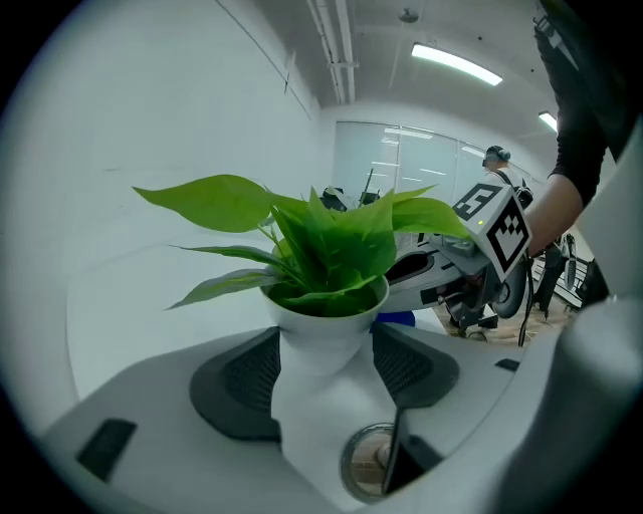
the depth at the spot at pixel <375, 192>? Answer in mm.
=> About 2204 millimeters.
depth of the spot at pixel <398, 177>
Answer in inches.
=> About 80.7 inches.
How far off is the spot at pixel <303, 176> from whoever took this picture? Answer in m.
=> About 1.735 meters.
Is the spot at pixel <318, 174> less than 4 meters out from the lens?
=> Yes.
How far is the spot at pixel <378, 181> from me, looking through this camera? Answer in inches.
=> About 84.0 inches.
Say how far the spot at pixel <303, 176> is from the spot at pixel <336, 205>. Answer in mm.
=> About 666 millimeters.
